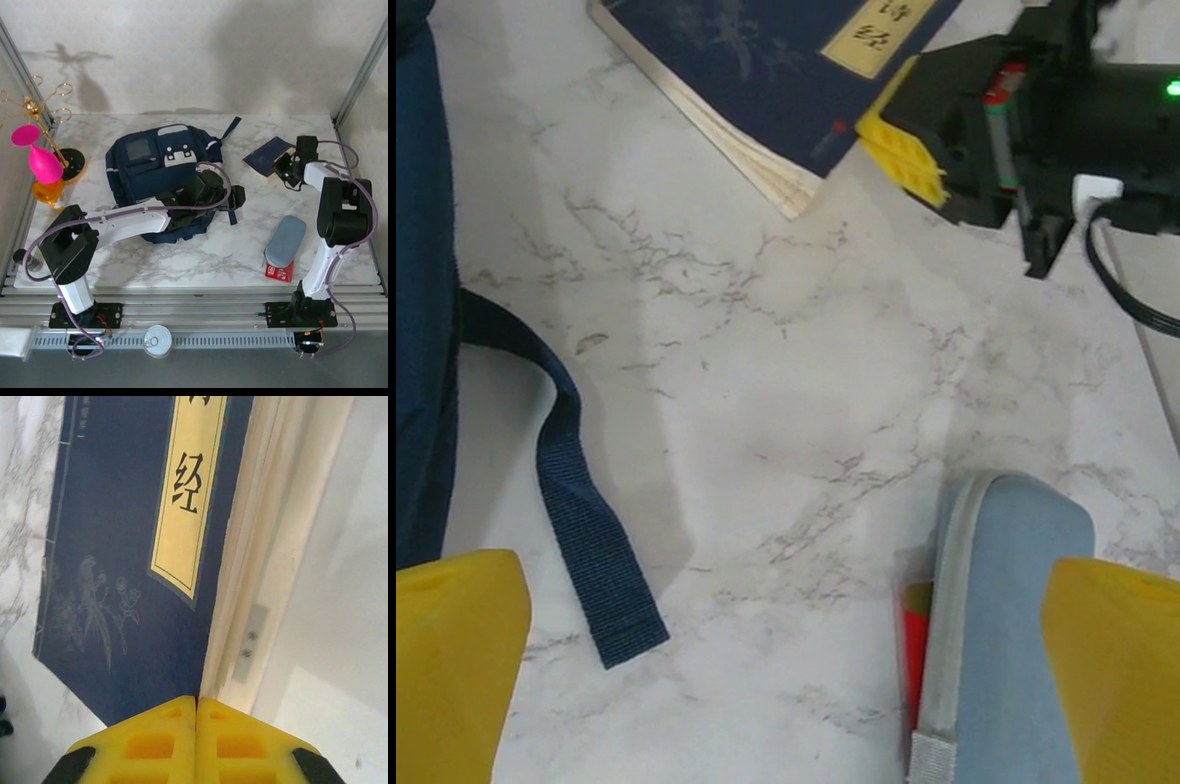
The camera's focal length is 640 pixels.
depth reading for pixel 1139,629 = 71mm
camera range to pixel 937,688 = 262mm
measured depth of the loose strap near 596,540 = 217mm
direct distance pixel 413,723–the loose strap near 596,540 = 153mm
farthest of pixel 413,723 and pixel 1120,464 = pixel 1120,464
